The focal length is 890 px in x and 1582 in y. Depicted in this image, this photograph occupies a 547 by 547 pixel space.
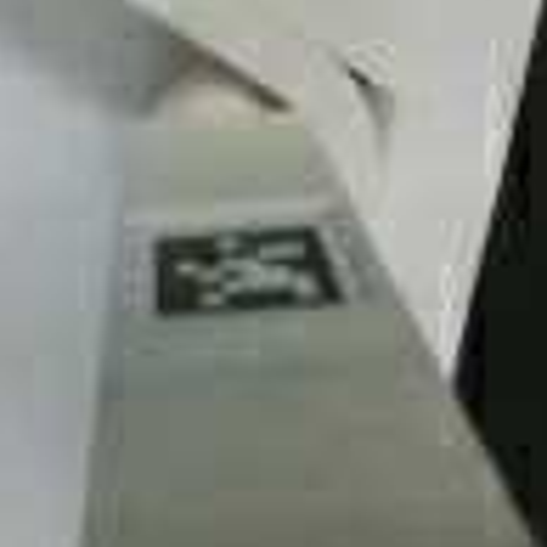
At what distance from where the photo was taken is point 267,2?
155 millimetres

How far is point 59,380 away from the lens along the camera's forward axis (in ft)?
0.605

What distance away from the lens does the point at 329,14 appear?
15.7cm

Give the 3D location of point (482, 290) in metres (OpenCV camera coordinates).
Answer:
(0.045, 0.002, 0.195)

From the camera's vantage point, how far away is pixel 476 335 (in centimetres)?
19.6

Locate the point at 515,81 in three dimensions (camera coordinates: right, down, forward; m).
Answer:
(0.043, -0.019, 0.163)

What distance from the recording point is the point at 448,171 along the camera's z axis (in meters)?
0.163

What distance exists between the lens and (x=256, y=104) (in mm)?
161

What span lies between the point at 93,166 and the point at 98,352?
2.2cm

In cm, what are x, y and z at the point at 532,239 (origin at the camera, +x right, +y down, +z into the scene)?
(5.6, -0.4, 19.5)

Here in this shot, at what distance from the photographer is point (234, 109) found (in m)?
0.161

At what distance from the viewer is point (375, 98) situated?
0.162 meters

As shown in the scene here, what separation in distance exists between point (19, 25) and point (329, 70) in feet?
0.205

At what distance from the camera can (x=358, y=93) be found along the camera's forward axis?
0.521 feet
